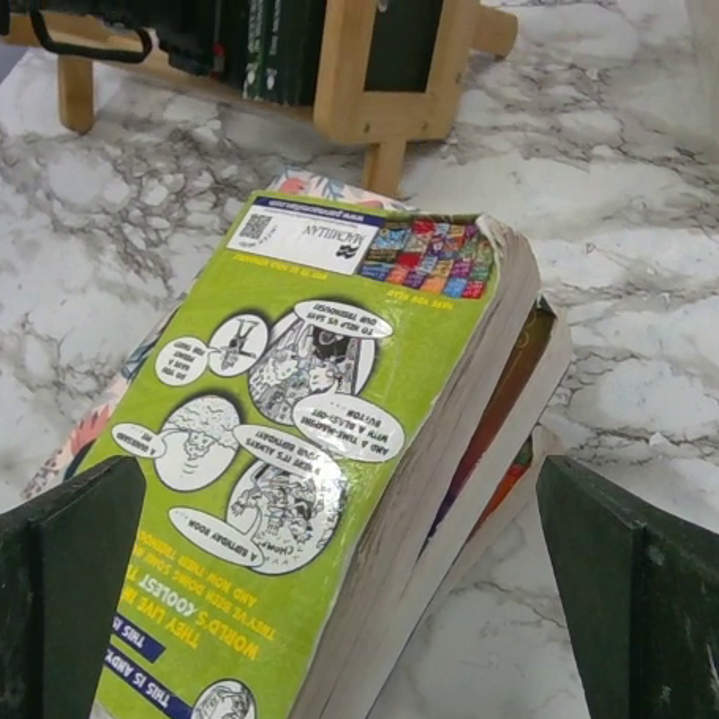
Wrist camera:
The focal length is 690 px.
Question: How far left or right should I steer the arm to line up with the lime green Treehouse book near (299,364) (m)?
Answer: Left by 0.016 metres.

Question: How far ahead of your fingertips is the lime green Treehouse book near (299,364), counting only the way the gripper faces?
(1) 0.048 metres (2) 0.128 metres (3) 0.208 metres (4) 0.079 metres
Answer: 4

